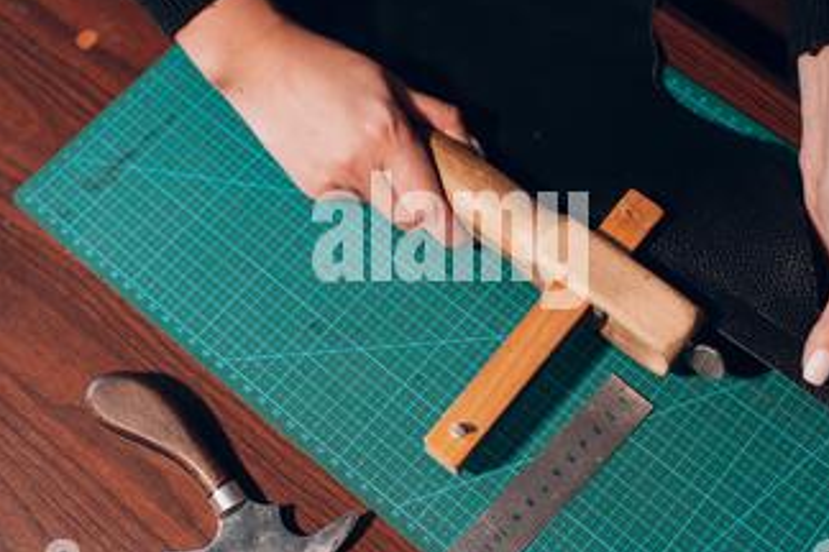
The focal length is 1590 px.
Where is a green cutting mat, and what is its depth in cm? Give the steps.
Pixel: (426, 343)
Edge pixels: (42, 175), (809, 550)
Apparent span = √((809 - 42)² + (550 - 175)²) = 854 px
Real span ≈ 40.5 cm
Distance from the camera = focal length · real span / apparent span = 1590 · 40.5 / 854 = 75.4 cm
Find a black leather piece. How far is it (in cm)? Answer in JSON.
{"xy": [556, 80], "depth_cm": 78.8}
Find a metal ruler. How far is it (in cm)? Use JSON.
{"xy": [520, 512], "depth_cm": 73.5}
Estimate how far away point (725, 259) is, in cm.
73.4
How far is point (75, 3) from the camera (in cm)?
81.2
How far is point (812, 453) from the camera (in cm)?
74.6
